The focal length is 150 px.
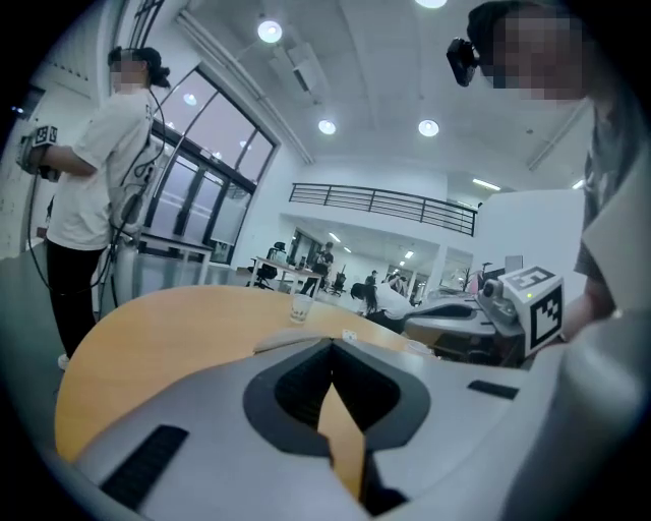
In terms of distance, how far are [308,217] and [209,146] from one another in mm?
3378

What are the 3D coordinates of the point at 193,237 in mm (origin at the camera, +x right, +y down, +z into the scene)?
(-3340, -560, 3062)

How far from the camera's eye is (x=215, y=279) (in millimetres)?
2764

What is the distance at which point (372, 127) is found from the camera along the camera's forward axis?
12.034 feet

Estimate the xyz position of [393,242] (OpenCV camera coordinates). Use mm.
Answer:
(1957, -539, 4500)

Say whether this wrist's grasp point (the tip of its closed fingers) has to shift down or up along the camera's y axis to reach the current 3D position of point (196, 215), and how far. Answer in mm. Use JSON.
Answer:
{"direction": "up", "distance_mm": 1154}

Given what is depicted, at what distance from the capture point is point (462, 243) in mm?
3101

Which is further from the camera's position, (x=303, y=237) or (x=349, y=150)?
(x=303, y=237)

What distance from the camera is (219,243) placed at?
3.762 m

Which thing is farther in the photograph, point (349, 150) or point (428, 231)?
point (349, 150)

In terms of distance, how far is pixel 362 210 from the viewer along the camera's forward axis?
4.169m

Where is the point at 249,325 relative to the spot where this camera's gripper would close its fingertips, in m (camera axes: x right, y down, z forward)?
(-0.230, 0.129, 0.275)

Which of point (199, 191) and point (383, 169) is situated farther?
point (383, 169)

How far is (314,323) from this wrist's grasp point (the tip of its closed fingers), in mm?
495

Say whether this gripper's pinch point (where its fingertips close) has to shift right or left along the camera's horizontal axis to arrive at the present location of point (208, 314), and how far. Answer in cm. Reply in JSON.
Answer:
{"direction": "left", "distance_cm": 33.7}

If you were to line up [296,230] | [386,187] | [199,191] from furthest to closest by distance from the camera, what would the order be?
[296,230] > [386,187] > [199,191]

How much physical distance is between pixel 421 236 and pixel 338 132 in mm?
4174

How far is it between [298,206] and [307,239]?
72.34 inches

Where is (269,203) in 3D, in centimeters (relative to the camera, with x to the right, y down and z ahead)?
(-191.7, -183.0, 456.3)

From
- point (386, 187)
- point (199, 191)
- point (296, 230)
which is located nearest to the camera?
point (199, 191)

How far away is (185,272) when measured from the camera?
93.13 inches

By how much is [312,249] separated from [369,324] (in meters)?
5.937

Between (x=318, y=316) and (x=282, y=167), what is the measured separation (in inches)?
210.74

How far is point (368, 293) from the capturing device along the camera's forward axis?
6.370 ft

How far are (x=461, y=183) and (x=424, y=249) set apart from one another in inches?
112.82

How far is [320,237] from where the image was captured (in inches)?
247.01

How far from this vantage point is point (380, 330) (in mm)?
690
